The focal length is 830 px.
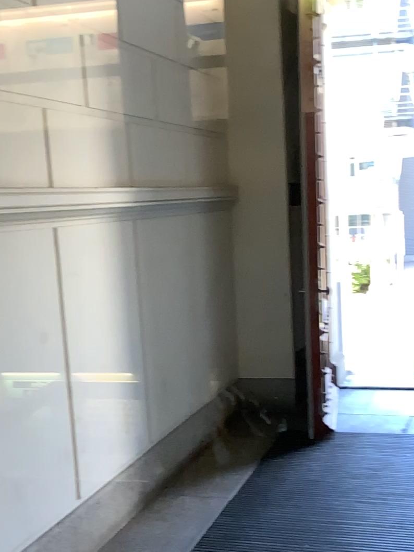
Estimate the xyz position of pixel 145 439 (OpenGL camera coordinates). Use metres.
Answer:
(-0.36, -0.95, -4.82)

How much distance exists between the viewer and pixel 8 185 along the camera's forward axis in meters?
3.61

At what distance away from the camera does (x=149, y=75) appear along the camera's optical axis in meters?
4.93

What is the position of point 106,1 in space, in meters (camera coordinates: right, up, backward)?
(-0.52, 1.42, -4.45)

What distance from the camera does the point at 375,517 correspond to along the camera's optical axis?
4404mm

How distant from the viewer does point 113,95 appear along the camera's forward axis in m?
4.52

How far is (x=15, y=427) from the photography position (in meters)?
3.62

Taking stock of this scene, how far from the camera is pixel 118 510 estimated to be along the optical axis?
14.6 feet

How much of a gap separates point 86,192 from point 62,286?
549 millimetres

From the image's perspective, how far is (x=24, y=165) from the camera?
373 centimetres

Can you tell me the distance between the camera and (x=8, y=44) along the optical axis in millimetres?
3618

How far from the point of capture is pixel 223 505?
15.4ft

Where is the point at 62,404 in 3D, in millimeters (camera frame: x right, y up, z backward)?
(-690, -617, -4004)
